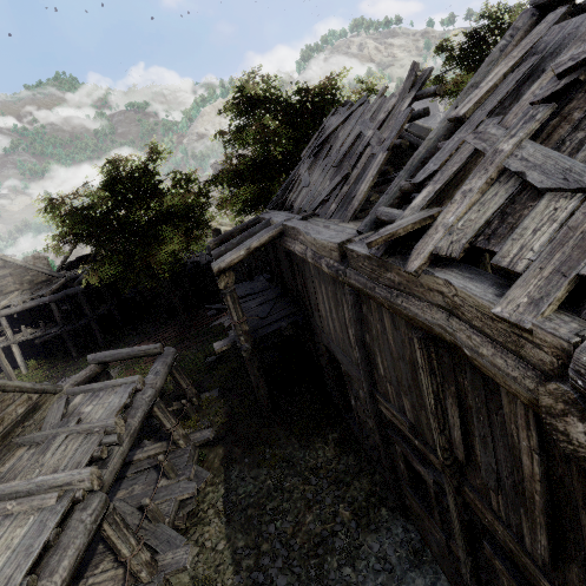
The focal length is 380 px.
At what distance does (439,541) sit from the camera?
257 inches

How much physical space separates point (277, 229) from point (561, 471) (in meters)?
8.97

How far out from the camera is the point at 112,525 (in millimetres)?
7783

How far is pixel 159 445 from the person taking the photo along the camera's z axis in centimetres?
1261

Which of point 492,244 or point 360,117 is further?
point 360,117

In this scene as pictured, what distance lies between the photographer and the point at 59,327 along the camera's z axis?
92.1 feet

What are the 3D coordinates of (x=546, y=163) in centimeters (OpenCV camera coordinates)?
(255, -131, 365)

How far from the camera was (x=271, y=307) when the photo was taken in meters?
13.6

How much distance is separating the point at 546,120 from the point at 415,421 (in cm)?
462

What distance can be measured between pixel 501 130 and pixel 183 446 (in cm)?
1191

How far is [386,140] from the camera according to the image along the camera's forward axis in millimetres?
9163

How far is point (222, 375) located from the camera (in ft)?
51.6

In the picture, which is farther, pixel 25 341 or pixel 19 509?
pixel 25 341

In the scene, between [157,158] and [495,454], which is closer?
[495,454]

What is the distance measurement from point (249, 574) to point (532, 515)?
25.5 ft

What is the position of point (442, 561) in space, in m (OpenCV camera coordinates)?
(2.67, 4.73, 6.98)

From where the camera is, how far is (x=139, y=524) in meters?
8.91

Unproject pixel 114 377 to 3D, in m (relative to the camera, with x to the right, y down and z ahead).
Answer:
(-9.80, 4.59, 21.49)

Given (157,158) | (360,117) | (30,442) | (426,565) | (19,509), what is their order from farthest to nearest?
(157,158), (360,117), (30,442), (426,565), (19,509)

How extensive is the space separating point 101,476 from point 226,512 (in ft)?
13.8

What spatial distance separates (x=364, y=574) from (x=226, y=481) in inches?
186

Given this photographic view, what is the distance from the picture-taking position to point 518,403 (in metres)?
3.43

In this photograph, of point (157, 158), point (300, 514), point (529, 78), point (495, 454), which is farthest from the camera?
point (157, 158)
